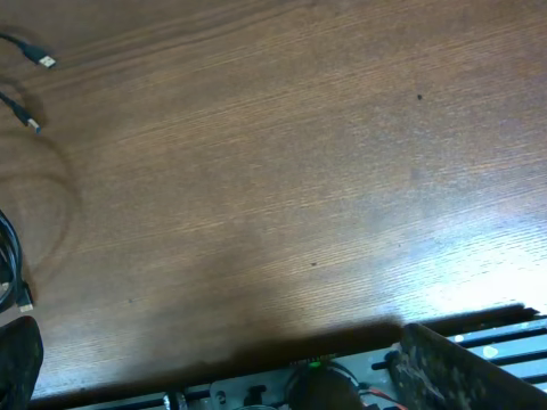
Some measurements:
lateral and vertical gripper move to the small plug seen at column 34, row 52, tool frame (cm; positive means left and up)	+20, +6
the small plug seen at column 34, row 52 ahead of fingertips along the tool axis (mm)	352
